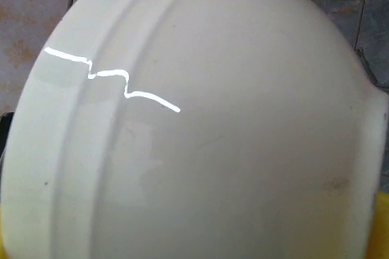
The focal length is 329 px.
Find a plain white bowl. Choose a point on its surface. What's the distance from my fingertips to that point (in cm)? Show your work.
Where the fingertips would meet: at (206, 206), depth ~ 9.3 cm
Plain white bowl: at (202, 127), depth ~ 5.3 cm
Forward = object depth - fingertip depth = 5.3 - 9.3 = -4.0 cm
Right of the fingertips ~ -0.1 cm
Down from the fingertips ~ -2.8 cm
Total distance = sqrt(forward**2 + right**2 + down**2) = sqrt((-4.0)**2 + (-0.1)**2 + (-2.8)**2) = 4.9 cm
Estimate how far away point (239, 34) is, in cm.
5.9
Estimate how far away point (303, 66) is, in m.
0.060
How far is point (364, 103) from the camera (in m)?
0.063
